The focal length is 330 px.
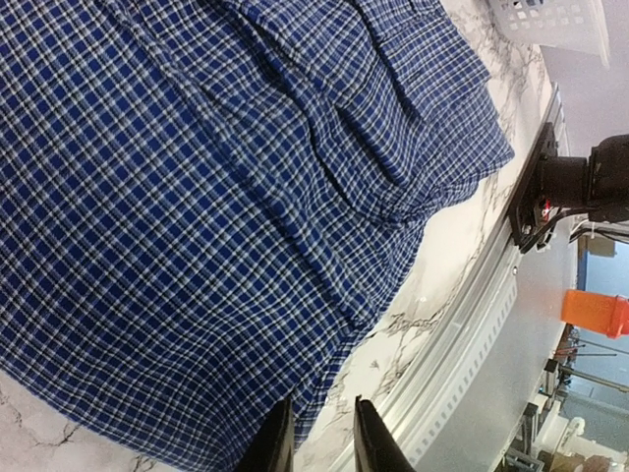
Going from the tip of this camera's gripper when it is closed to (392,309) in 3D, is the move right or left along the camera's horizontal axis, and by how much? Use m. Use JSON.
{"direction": "right", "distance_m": 0.043}

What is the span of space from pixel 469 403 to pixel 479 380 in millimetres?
29

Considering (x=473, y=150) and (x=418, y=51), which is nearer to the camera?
(x=418, y=51)

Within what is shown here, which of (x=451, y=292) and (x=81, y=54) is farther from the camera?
(x=451, y=292)

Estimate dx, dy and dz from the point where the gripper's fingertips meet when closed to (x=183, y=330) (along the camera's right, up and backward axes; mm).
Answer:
(-53, 20, -22)

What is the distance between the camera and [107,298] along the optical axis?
9.6 centimetres

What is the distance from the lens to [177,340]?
11.5cm

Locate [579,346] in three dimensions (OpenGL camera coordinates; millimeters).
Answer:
(3007, -1208, -2915)

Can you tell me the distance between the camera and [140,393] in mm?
106

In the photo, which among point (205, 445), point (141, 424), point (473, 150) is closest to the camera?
point (141, 424)

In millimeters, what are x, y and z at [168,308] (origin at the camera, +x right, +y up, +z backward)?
(-55, -24, -110)

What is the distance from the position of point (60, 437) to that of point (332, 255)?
0.143 metres

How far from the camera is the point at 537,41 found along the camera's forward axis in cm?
22.8

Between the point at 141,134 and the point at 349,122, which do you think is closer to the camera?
the point at 141,134

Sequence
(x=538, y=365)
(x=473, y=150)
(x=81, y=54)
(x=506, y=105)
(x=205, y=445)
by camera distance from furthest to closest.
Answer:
(x=538, y=365), (x=506, y=105), (x=473, y=150), (x=205, y=445), (x=81, y=54)

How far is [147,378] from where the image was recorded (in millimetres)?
109

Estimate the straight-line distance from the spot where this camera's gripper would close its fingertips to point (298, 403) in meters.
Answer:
0.045

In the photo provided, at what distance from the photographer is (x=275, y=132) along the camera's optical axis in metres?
0.119

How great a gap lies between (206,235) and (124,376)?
63 mm

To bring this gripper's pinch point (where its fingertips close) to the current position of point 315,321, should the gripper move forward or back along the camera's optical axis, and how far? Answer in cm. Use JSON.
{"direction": "forward", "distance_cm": 4.8}

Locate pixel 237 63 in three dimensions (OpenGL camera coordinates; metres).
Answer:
(-0.032, 0.069, -0.112)

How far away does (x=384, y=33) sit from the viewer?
0.139m

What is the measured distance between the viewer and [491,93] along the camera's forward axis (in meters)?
0.249

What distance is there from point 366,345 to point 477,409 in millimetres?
256

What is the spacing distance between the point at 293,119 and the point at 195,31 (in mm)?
53

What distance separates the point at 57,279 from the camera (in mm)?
83
